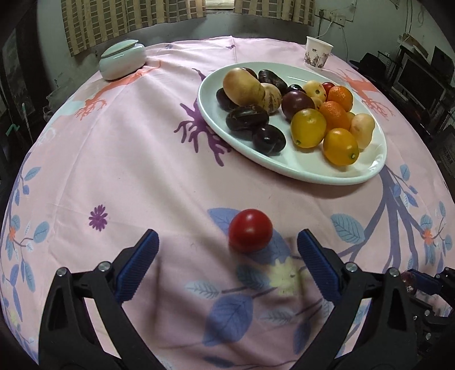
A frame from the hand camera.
**Horizontally in the camera view, the space between the pale yellow fruit @ [362, 126] and the small red fruit @ [250, 233] lies on which side of the small red fruit @ [250, 233], right or left?**
right

**If this photo were mirrored side-to-side, on which side of centre would the plate @ [305, 165] be: left or right?**
left

**Suppose wrapping paper unrolled sideways across the frame reached the pale yellow fruit @ [362, 126] first and the small red fruit @ [250, 233] second. Which edge, right or left, did it start at?**
right

**If objects were handed over in order from the top of the image to the bottom, which of the pale yellow fruit @ [362, 126] or the small red fruit @ [250, 233] would be handed over first?**
the pale yellow fruit

